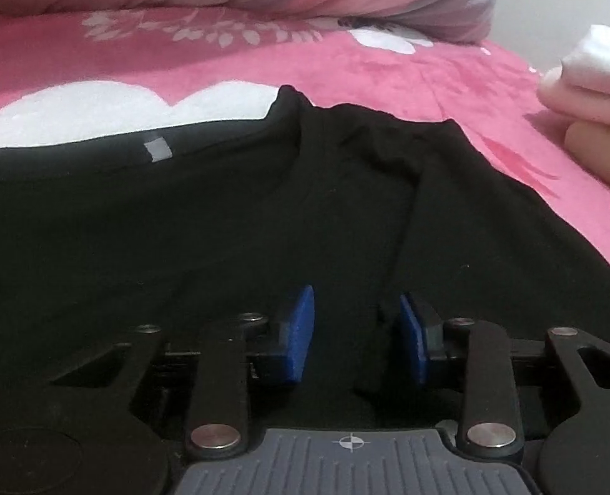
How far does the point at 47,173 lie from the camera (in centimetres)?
15.8

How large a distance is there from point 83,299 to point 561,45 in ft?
5.037

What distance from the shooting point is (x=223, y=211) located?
7.07 inches

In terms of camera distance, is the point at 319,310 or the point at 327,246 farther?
the point at 327,246

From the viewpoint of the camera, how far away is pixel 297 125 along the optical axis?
0.234 m

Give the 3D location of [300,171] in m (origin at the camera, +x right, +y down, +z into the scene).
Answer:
(-0.002, -0.033, 0.204)

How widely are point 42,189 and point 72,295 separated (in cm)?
4.9

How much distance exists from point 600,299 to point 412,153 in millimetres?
126

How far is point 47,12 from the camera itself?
26.1 centimetres

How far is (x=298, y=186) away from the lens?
19.9 cm

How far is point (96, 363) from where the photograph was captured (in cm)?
8.9

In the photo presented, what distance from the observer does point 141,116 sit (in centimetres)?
21.2

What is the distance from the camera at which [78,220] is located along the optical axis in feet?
0.485

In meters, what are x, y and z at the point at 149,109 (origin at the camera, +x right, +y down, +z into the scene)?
(-0.079, -0.067, 0.219)

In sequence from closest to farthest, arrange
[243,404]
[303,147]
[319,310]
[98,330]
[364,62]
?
[243,404]
[98,330]
[319,310]
[303,147]
[364,62]

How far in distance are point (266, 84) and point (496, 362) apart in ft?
0.791

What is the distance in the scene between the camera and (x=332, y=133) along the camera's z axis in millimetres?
234

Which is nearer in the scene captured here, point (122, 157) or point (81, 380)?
point (81, 380)

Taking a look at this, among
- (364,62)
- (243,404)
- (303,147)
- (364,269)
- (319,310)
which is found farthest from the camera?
(364,62)

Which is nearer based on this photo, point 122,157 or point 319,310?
point 319,310

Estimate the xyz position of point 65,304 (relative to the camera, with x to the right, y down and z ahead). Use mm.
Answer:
(-72, 19, 126)

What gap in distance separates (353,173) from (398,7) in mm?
359

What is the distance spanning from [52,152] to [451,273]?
0.171 m
